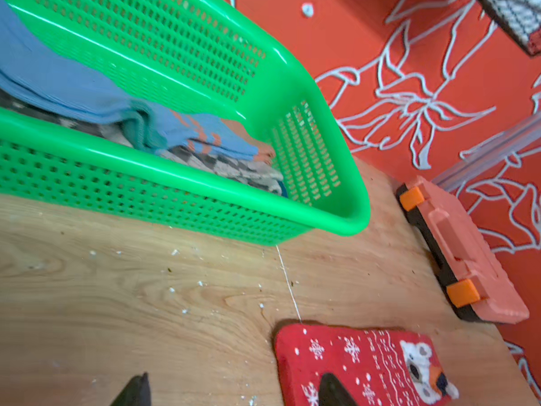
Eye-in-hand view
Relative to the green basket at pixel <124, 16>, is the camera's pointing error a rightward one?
yes

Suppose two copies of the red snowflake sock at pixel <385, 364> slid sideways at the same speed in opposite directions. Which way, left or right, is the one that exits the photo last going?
left

